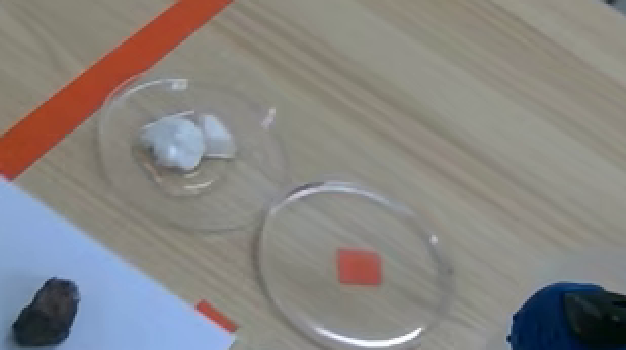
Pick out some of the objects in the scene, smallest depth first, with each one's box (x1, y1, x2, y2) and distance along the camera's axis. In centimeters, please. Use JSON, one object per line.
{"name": "dark rock", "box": [12, 279, 81, 348], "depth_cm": 29.2}
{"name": "white cotton ball", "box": [140, 115, 205, 172], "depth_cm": 35.8}
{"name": "clear petri dish", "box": [99, 75, 288, 233], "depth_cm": 36.8}
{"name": "white cotton ball", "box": [199, 113, 237, 160], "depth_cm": 37.2}

